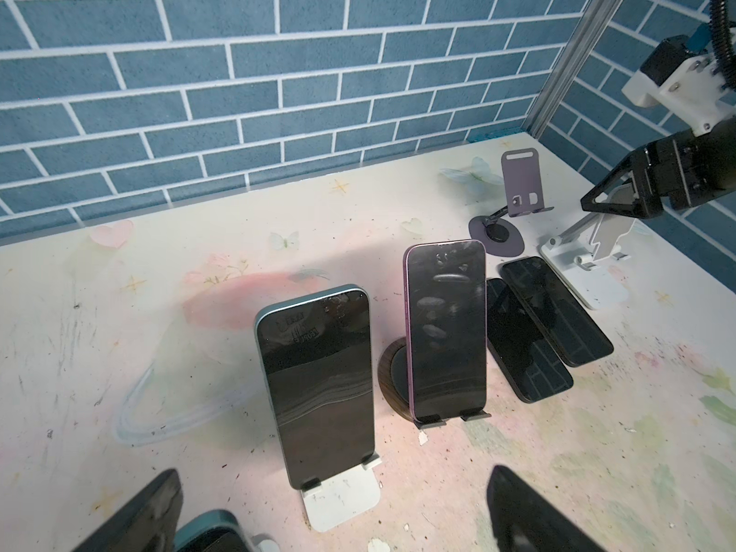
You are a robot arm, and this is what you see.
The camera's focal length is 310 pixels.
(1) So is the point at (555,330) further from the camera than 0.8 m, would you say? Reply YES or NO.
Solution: NO
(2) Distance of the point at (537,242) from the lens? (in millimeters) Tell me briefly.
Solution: The point at (537,242) lies at roughly 509 mm from the camera.
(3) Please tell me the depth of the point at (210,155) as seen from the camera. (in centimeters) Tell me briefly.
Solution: Measured from the camera, the point at (210,155) is 43.2 cm away.
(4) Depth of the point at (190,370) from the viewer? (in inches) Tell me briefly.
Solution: From where the picture was taken, the point at (190,370) is about 11.6 in away.
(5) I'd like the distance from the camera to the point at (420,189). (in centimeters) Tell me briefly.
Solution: The depth of the point at (420,189) is 53.4 cm.
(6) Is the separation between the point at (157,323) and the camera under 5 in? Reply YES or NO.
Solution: NO
